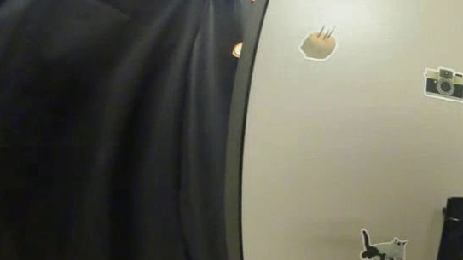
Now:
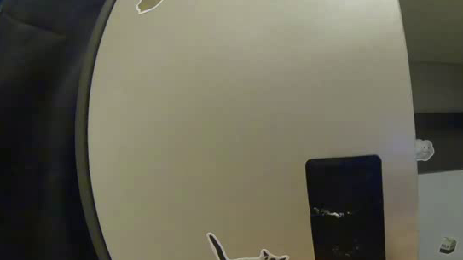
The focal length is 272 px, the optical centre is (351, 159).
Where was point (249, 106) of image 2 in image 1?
[404, 163]
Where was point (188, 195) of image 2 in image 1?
[357, 208]
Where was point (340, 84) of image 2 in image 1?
[451, 158]
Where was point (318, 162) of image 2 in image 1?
[449, 202]
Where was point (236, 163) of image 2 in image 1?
[392, 193]
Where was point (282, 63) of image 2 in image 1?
[424, 142]
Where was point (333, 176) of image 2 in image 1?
[454, 209]
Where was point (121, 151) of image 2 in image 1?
[306, 175]
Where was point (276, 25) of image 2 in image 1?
[423, 117]
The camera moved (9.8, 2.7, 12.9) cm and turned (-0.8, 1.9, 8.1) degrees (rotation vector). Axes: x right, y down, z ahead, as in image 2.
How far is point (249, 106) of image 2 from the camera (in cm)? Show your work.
Match in image 1: (404, 163)
Lens distortion: too large to triangulate
Depth ≈ 13.6 cm
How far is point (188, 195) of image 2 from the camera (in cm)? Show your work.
Match in image 1: (357, 208)
Lens distortion: too large to triangulate
Depth ≈ 13.5 cm
